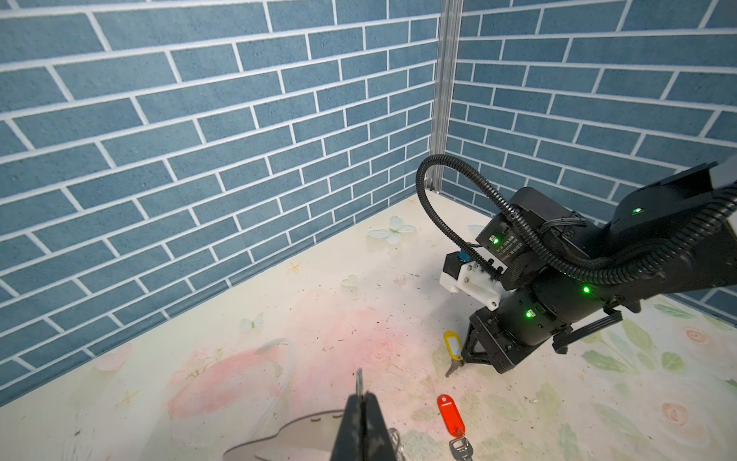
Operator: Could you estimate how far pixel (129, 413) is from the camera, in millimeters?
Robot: roughly 352 mm
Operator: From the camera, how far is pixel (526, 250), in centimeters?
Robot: roughly 24.4 cm
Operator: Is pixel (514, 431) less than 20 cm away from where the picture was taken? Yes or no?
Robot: no
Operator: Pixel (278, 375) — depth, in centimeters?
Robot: roughly 38.7 cm
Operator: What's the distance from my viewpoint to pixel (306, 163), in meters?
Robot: roughly 0.571 m
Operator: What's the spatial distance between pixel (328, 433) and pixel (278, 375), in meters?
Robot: roughly 0.114 m
